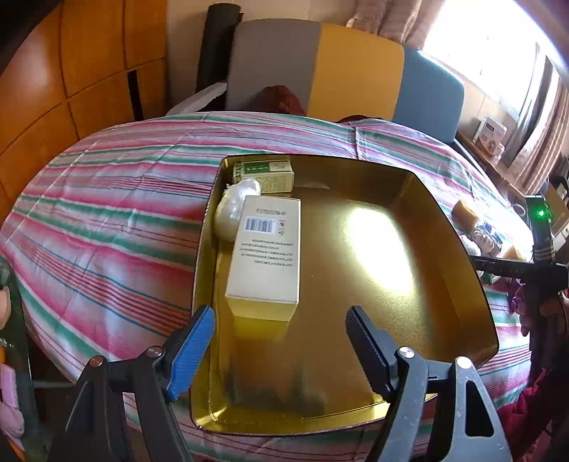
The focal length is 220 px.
Seen from the camera, which is farther off, the spot at pixel (355, 157) or the spot at pixel (311, 340)?
the spot at pixel (355, 157)
How far back from the spot at pixel (178, 304) is the spot at pixel (190, 101) along the optical axis? I need it in inches.
15.8in
Assess if the spot at pixel (264, 168) is at a larger distance from the camera than the spot at pixel (244, 324). Answer yes or no.
yes
Give an estimate of the distance between the spot at pixel (190, 101) and the spot at pixel (264, 168). I need it in inches.
24.1in
Length of the straight line joining the spot at pixel (244, 324) and the spot at pixel (105, 236)? I need it in inches.
8.7in
Range to the spot at pixel (105, 236)? I need it in inches.
8.8in
Tell me the distance between the spot at pixel (355, 157) and the spot at pixel (311, 340). I need it in inches.
13.3in
